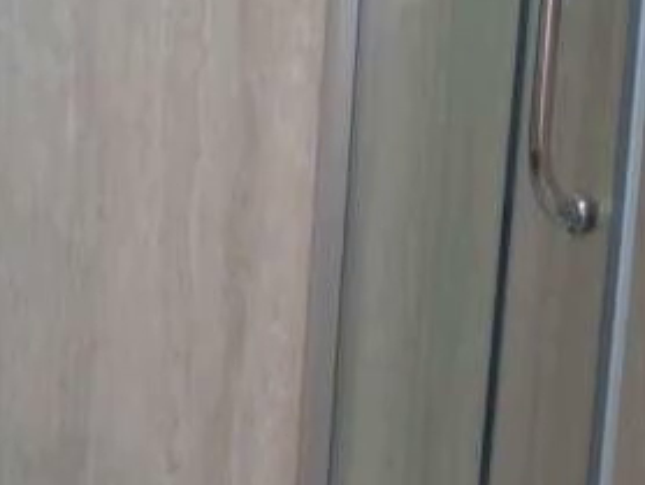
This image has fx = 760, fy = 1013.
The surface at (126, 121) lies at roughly 80 centimeters from the camera.
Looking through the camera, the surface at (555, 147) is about 46 centimeters away.
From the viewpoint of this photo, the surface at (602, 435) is 44 centimeters away.
